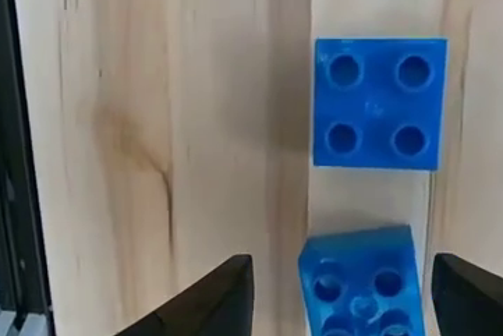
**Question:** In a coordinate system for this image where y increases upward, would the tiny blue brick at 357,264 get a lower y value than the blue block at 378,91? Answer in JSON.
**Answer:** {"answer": "yes"}

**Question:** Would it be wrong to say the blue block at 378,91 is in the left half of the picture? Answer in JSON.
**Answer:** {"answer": "yes"}

